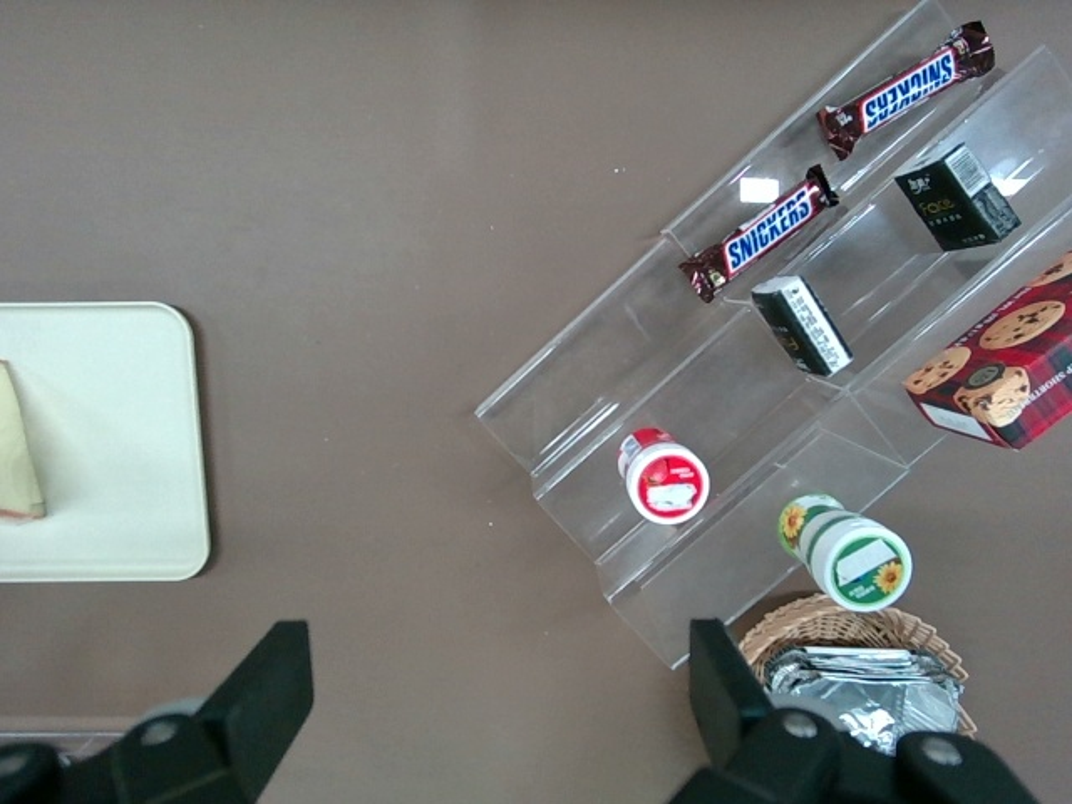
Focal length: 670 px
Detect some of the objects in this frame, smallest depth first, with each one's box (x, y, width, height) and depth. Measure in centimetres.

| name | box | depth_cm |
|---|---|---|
| chocolate bar | [752, 276, 101, 101] | 42.9 |
| chocolate bar | [678, 164, 161, 138] | 51.6 |
| clear plastic tiered rack | [477, 2, 595, 665] | 60.6 |
| wicker basket | [739, 595, 238, 142] | 61.6 |

